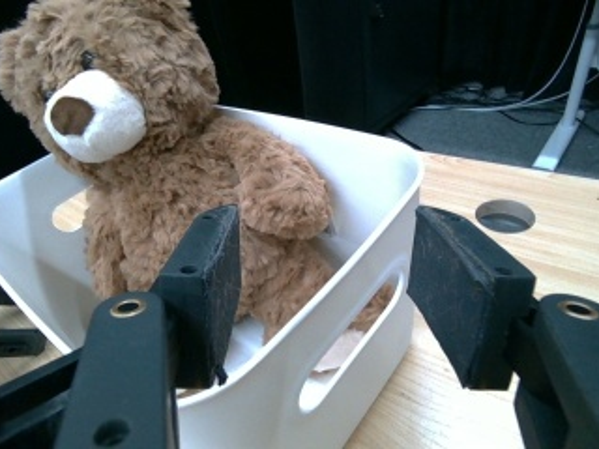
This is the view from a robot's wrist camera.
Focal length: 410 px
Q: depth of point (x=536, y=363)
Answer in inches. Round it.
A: 3
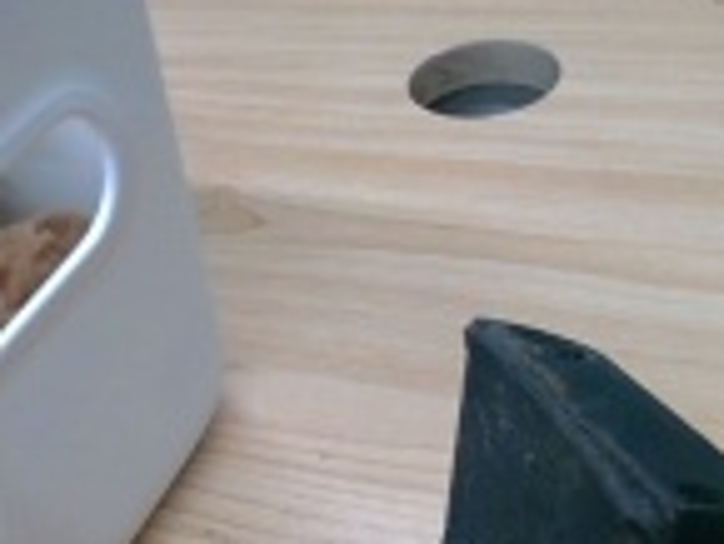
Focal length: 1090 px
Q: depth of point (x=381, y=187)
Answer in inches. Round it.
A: 14
